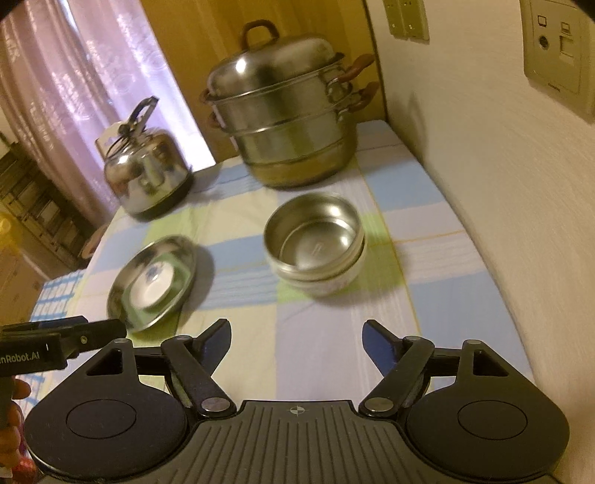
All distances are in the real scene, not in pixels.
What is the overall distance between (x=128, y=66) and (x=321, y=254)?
1676 millimetres

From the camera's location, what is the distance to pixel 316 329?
334mm

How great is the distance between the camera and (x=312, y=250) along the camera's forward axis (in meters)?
0.36

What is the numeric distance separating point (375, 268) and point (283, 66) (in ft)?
1.13

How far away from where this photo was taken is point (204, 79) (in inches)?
22.58

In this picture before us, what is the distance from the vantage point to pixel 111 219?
76.10 inches

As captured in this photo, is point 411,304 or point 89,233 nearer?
point 411,304

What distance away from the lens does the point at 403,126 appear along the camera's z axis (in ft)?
1.84

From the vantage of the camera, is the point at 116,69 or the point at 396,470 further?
the point at 116,69

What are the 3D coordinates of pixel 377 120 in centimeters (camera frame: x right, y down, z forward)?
(22.2, -36.7, 66.1)

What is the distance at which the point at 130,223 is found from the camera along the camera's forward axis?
27.06 inches

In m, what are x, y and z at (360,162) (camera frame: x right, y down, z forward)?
(0.138, -0.196, 0.546)

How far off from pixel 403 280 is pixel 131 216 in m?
0.68

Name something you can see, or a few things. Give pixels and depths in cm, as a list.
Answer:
- white bowl (327, 285): 30.4 cm
- steel bowl (314, 238): 36.5 cm
- small white dish (153, 285): 47.0 cm
- steel plate (123, 294): 46.8 cm

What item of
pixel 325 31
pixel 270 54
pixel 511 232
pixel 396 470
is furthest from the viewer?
pixel 325 31

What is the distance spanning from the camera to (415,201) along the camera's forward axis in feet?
1.41

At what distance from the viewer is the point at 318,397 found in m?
0.28

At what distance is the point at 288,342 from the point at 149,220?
0.53m
